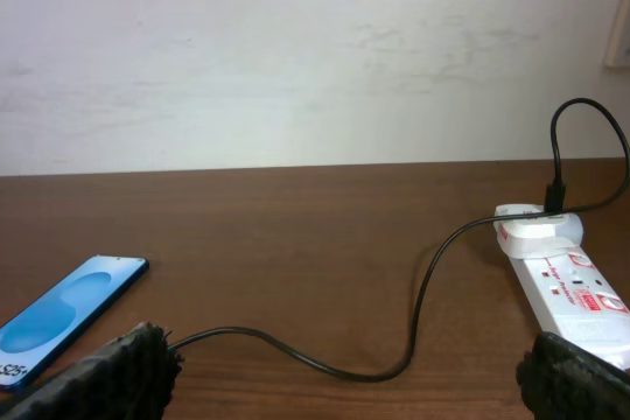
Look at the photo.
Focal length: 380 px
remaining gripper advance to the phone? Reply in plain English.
Approx. 17.4 centimetres.

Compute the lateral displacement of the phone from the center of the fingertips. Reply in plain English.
For the phone: 26.8 centimetres left.

